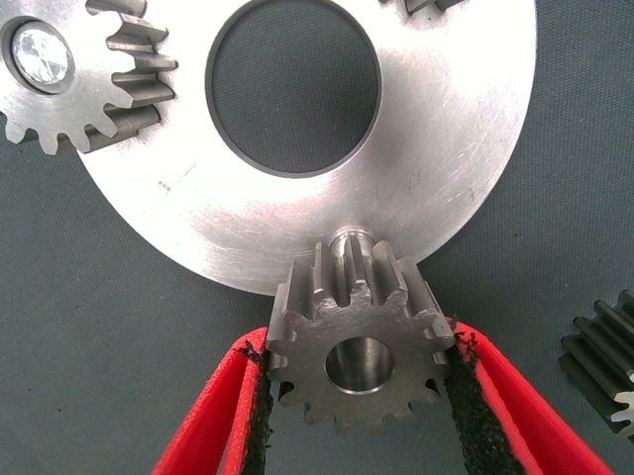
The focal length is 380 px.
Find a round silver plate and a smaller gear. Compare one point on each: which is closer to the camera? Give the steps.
Round silver plate: pixel (230, 218), depth: about 12.4 cm
Smaller gear: pixel (360, 332), depth: about 7.8 cm
Depths: 7.8 < 12.4
Answer: smaller gear
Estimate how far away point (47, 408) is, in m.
0.17
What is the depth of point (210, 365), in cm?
15.8
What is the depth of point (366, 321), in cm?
7.8
